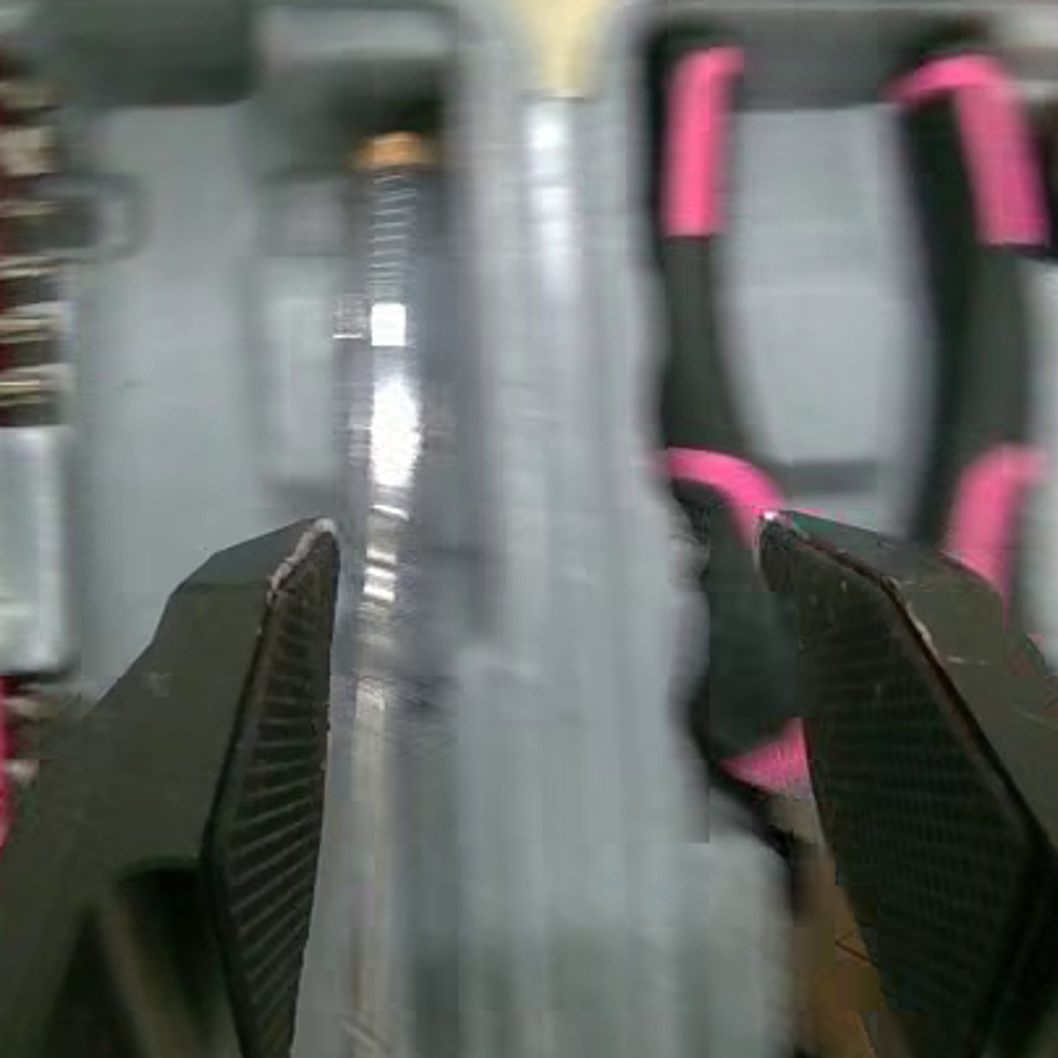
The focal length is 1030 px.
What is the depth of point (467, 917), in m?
0.121
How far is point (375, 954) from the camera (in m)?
0.121
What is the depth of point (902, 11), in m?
0.138
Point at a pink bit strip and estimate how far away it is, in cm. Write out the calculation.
Pixel: (991, 113)
Opposite edges: (933, 62), (1045, 232)
Apparent span = √((1045 − 933)² + (232 − 62)²) = 204 px
Real span ≈ 2.8 cm
Depth = focal length × real span / apparent span = 1030 × 2.8 / 204 = 14.1 cm
